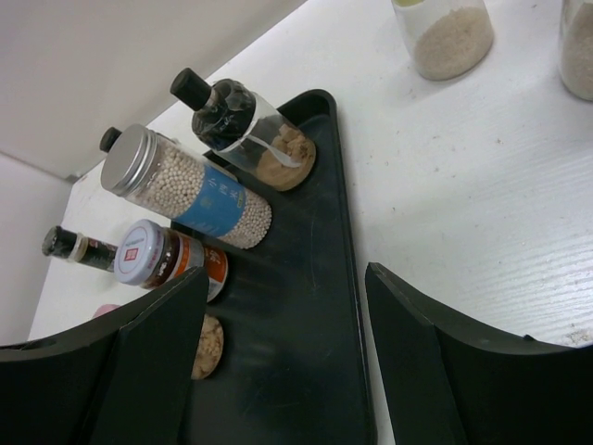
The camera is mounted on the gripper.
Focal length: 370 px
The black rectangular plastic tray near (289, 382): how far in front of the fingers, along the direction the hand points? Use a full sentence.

Along where the gripper points, the separation between its tips and the black rectangular plastic tray near (289, 382) is 10 mm.

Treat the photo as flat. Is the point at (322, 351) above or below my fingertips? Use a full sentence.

In the photo, the point at (322, 351) is below the fingertips.

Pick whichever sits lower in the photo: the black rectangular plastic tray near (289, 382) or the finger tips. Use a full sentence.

In the photo, the black rectangular plastic tray near (289, 382) appears lower than the finger tips.

